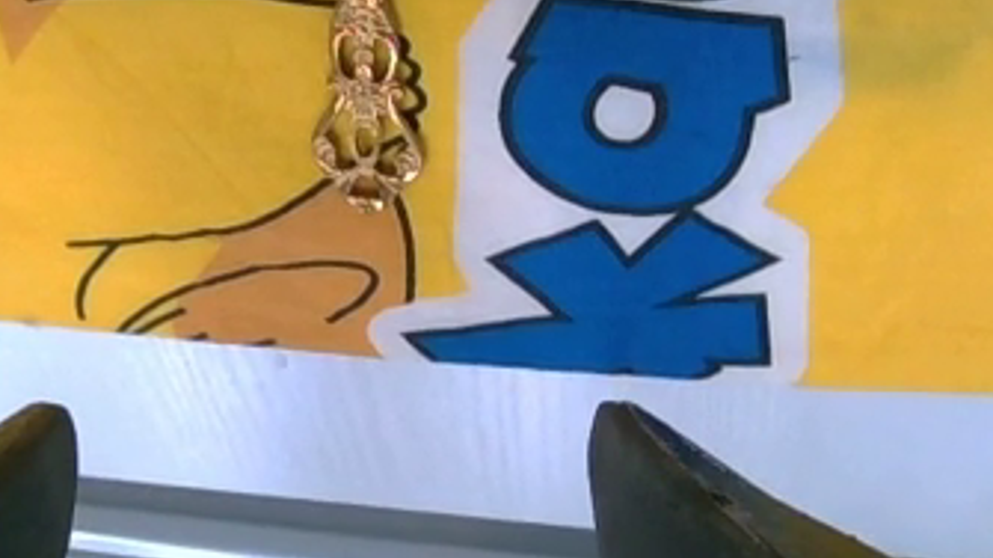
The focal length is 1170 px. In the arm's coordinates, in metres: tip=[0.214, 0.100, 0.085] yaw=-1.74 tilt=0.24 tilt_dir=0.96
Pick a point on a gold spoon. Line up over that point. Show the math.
Gold spoon: at (369, 146)
Spot straight below the gripper: (428, 86)
Offset right in the image ≈ -0.011 m
Offset up in the image ≈ -0.015 m
Image right, in the arm's axes = (cos(yaw), sin(yaw)) = (cos(-1.74), sin(-1.74)) = (-0.168, -0.986)
Image up, in the arm's axes = (-sin(yaw), cos(yaw)) = (0.986, -0.168)
Move = offset right * image right + offset up * image up = -0.011 * (-0.168, -0.986) + (-0.015) * (0.986, -0.168) = (-0.013, 0.013) m
New position = tip + move = (0.214, 0.100) + (-0.013, 0.013) = (0.201, 0.113) m
Distance to move = sqrt((-0.013)^2 + 0.013^2) = 0.018 m
Lined up before the move (within 0.02 m)? 0.018 < 0.02, so yes
